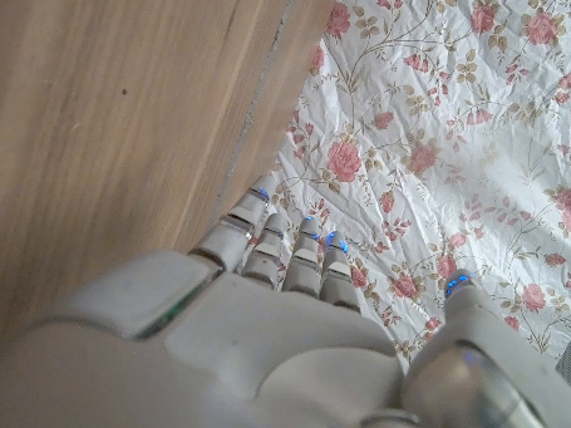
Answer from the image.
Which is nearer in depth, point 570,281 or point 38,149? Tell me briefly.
Measured from the camera, the closer of point 570,281 and point 38,149 is point 38,149.
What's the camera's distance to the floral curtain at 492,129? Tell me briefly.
The floral curtain at 492,129 has a depth from the camera of 54.9 cm.
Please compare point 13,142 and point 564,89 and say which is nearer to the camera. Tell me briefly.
Measured from the camera, the closer of point 13,142 and point 564,89 is point 13,142.
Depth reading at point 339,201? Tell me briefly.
Point 339,201 lies at roughly 61.6 cm from the camera.
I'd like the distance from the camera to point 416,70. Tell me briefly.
Seen from the camera, point 416,70 lies at a depth of 56.0 cm.
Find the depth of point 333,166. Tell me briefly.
The depth of point 333,166 is 61.2 cm.
